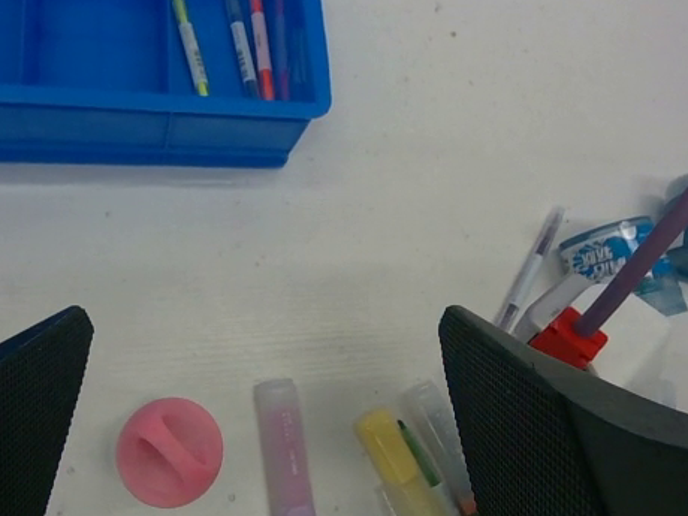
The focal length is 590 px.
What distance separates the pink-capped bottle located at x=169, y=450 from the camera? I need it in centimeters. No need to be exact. roughly 22 cm
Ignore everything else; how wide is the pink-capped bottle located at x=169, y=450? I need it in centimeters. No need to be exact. roughly 4 cm
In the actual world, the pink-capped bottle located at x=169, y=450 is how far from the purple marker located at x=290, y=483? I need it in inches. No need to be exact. roughly 6 in
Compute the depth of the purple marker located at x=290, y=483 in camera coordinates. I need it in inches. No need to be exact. roughly 13 in
